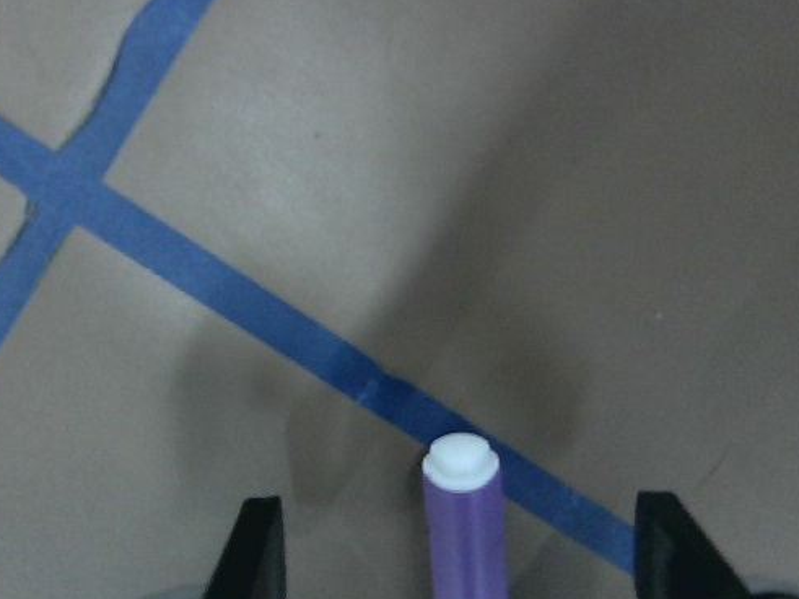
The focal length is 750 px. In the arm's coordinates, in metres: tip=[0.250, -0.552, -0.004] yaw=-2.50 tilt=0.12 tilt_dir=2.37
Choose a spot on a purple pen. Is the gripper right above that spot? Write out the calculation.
Purple pen: at (461, 464)
Going straight down, the gripper lands at: (456, 525)
Gap right in the picture ≈ 0.000 m
Gap up in the picture ≈ 0.019 m
Picture right, in the arm's axes = (cos(yaw), sin(yaw)) = (cos(-2.50), sin(-2.50)) = (-0.801, -0.598)
Picture up, in the arm's axes = (-sin(yaw), cos(yaw)) = (0.598, -0.801)
Move = gap right · picture right + gap up · picture up = 0.000 · (-0.801, -0.598) + 0.019 · (0.598, -0.801) = (0.011, -0.015) m
New position = tip + move = (0.250, -0.552) + (0.011, -0.015) = (0.261, -0.567) m
Length of the move = √(0.011² + (-0.015)²) = 0.019 m
Lined up (within 0.02 m)? 0.019 < 0.02, so yes
